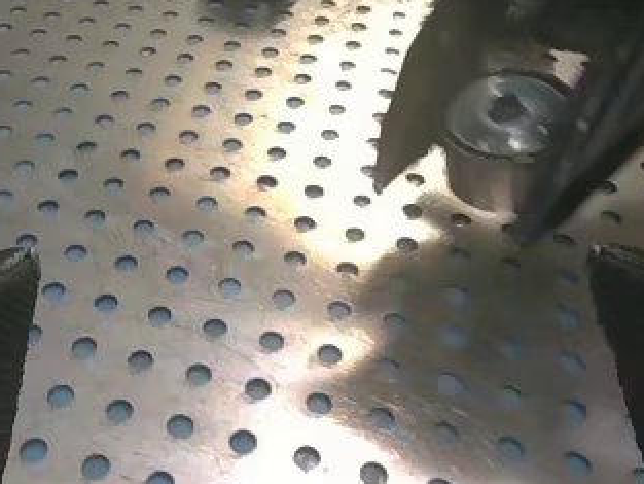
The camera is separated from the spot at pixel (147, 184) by 24.7 cm.
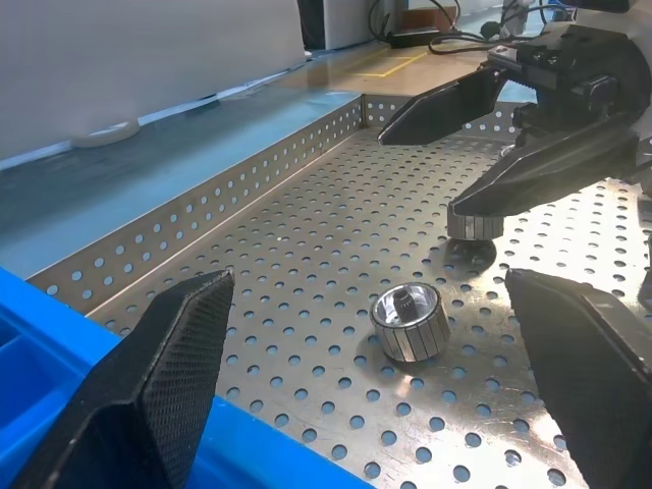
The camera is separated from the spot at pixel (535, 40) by 20.4 cm.
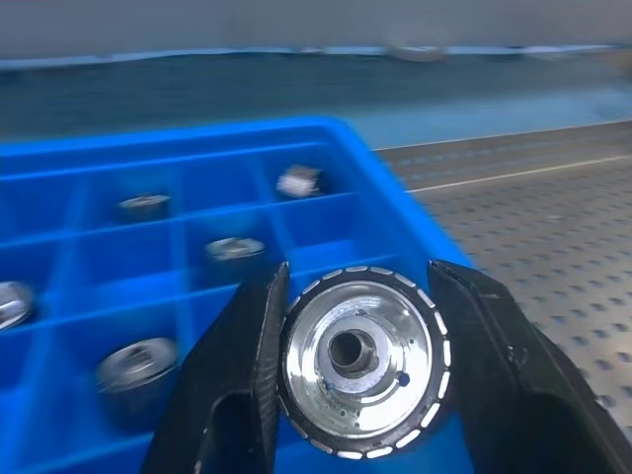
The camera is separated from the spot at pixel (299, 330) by 8.9 cm.
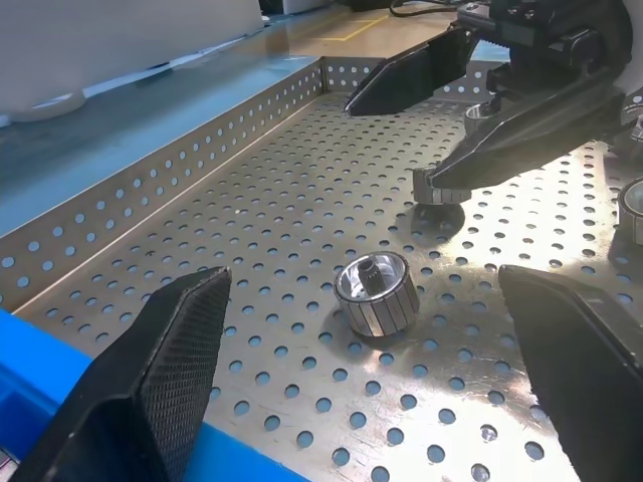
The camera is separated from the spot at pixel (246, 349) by 18.6 cm.
